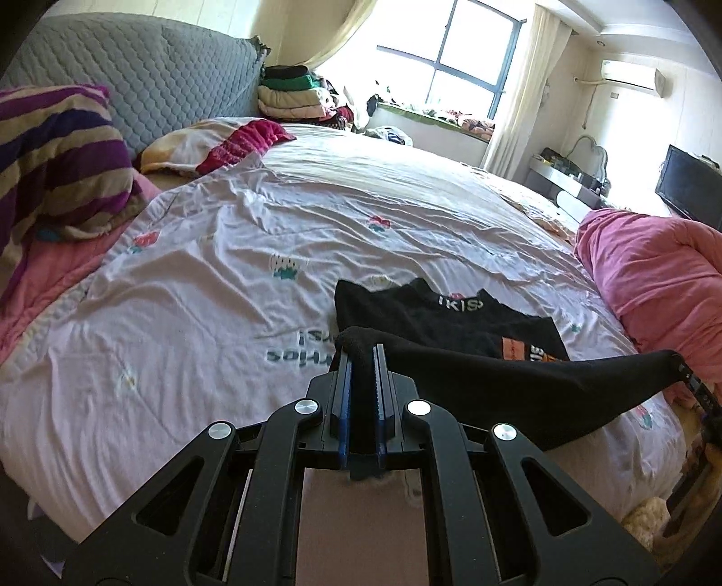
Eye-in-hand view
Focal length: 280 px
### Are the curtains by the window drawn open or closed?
The curtains are drawn open, letting daylight in.

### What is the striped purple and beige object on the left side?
A striped pillow or cushion

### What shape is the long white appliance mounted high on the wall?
It is a long rectangular box shape.

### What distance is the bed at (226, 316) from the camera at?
Around 0.318m.

